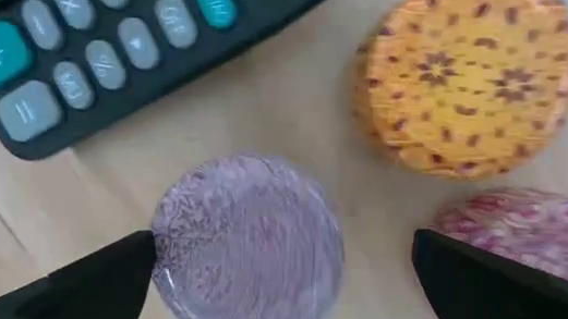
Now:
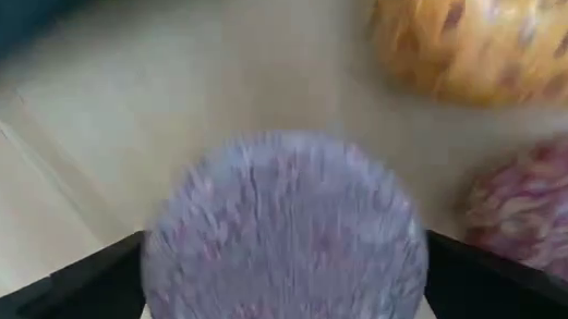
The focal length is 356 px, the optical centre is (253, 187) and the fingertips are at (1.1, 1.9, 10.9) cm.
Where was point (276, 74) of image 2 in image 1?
[285, 146]
